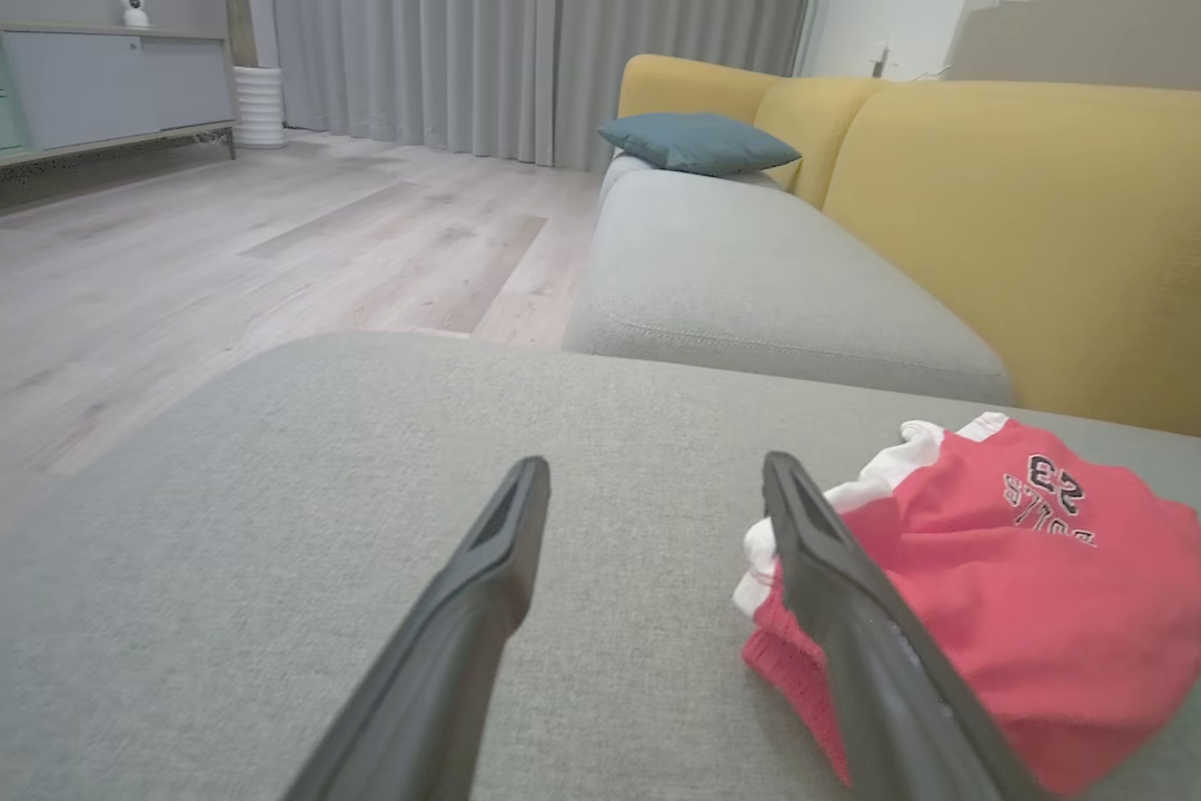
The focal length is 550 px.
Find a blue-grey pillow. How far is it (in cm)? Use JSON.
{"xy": [698, 142], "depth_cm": 155.4}
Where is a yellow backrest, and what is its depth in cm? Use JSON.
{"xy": [1108, 221], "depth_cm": 60.9}
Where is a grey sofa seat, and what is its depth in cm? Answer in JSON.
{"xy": [764, 278], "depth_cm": 71.3}
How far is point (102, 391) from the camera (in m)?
0.881
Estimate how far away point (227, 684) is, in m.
0.183
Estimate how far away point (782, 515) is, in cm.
9.1
